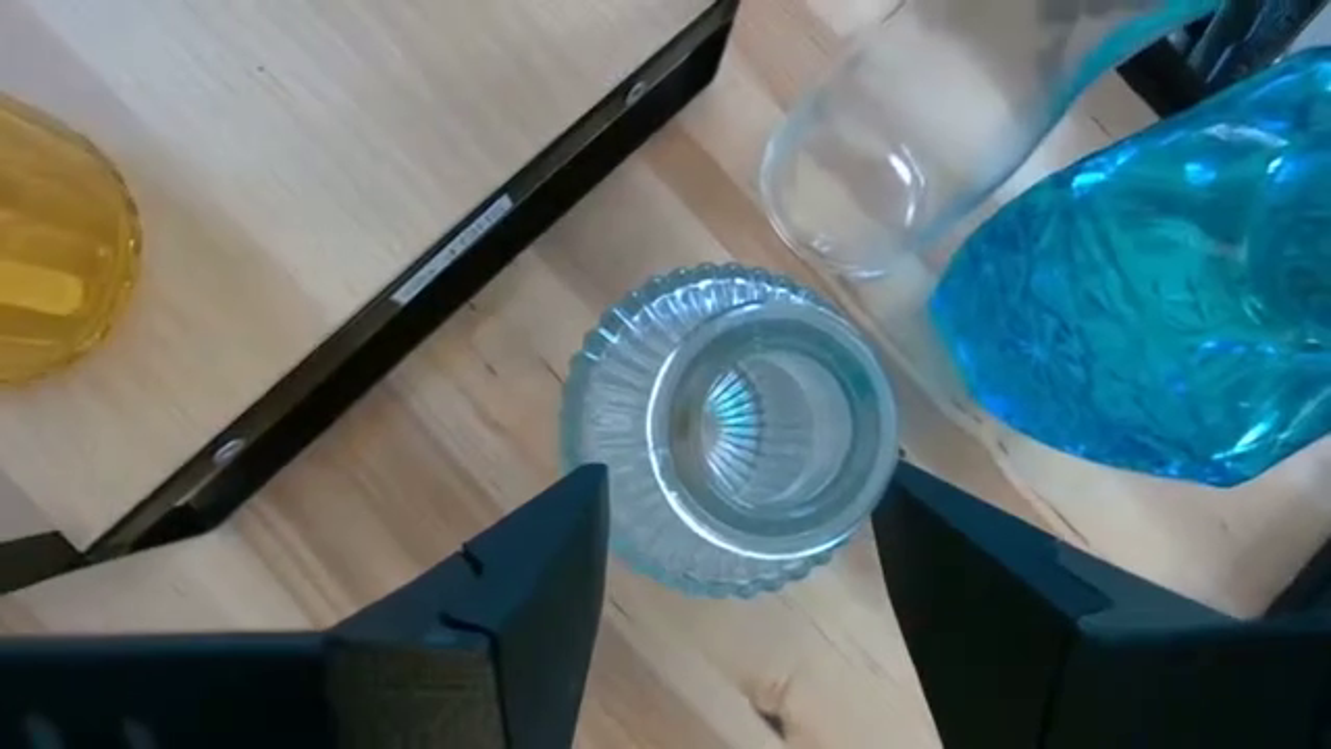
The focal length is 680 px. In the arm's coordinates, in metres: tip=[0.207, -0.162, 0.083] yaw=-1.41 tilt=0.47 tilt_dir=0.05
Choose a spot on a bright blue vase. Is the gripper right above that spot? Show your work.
Bright blue vase: at (1134, 313)
Spot straight below the gripper: (744, 489)
Gap right in the picture ≈ 0.076 m
Gap up in the picture ≈ 0.032 m
Picture right, in the arm's axes = (cos(yaw), sin(yaw)) = (cos(-1.41), sin(-1.41)) = (0.160, -0.987)
Picture up, in the arm's axes = (-sin(yaw), cos(yaw)) = (0.987, 0.160)
Move = gap right × picture right + gap up × picture up = 0.076 × (0.160, -0.987) + 0.032 × (0.987, 0.160) = (0.044, -0.070) m
New position = tip + move = (0.207, -0.162) + (0.044, -0.070) = (0.251, -0.232) m
Distance to move = √(0.044² + (-0.070)²) = 0.083 m
Lined up (within 0.02 m)? 0.083 ≥ 0.02, so no
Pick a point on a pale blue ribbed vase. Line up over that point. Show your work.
Pale blue ribbed vase: at (731, 425)
Spot straight below the gripper: (744, 489)
Gap right in the picture ≈ -0.003 m
Gap up in the picture ≈ 0.010 m
Picture right, in the arm's axes = (cos(yaw), sin(yaw)) = (cos(-1.41), sin(-1.41)) = (0.160, -0.987)
Picture up, in the arm's axes = (-sin(yaw), cos(yaw)) = (0.987, 0.160)
Move = gap right × picture right + gap up × picture up = -0.003 × (0.160, -0.987) + 0.010 × (0.987, 0.160) = (0.009, 0.005) m
New position = tip + move = (0.207, -0.162) + (0.009, 0.005) = (0.216, -0.157) m
Distance to move = √(0.009² + 0.005²) = 0.010 m
Lined up to begin with (within 0.02 m)? 0.010 < 0.02, so yes
